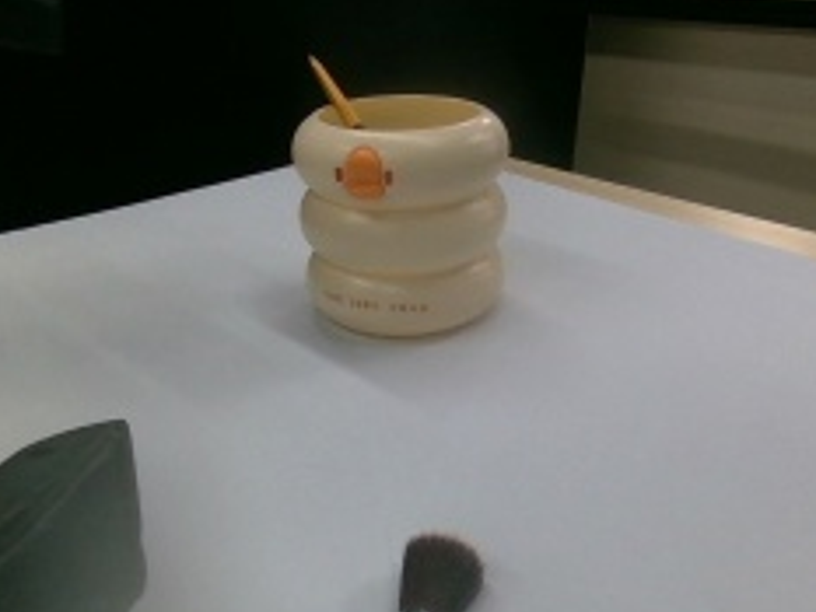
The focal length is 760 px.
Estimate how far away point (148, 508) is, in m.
0.27
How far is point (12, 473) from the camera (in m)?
0.08
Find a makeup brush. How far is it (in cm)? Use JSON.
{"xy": [439, 571], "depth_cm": 22.2}
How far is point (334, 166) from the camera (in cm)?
33.2
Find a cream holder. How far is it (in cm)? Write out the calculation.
Pixel: (400, 215)
Endpoints: (299, 215), (506, 215)
Span in the image = 506 − 299 = 207 px
True span ≈ 9.9 cm
Depth = focal length × true span ÷ span in the image = 760 × 9.9 ÷ 207 = 36.3 cm
